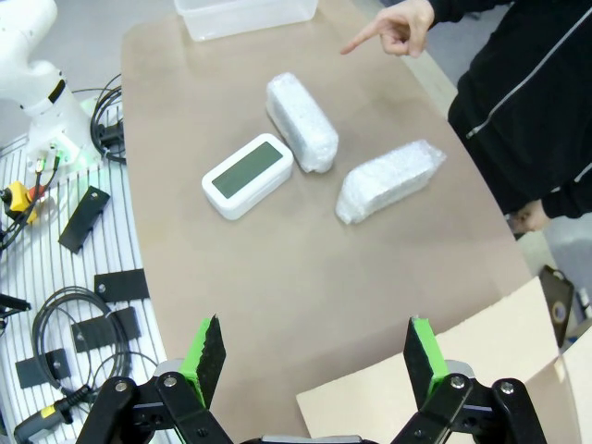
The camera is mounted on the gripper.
The breadth of the white clock near (246, 174) is about 0.08 metres.
The estimate for the length of the white clock near (246, 174) is 0.14 metres.
